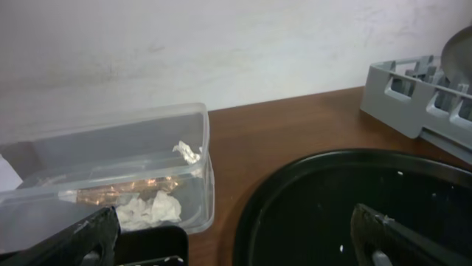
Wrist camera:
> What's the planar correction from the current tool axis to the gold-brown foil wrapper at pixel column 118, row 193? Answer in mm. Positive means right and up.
-164, -148
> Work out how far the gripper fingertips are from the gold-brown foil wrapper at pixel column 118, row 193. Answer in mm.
292
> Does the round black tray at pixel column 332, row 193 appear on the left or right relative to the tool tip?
right
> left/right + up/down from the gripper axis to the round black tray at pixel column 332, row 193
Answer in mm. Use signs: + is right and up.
136, -151
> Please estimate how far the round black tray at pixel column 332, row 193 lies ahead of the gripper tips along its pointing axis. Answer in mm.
195
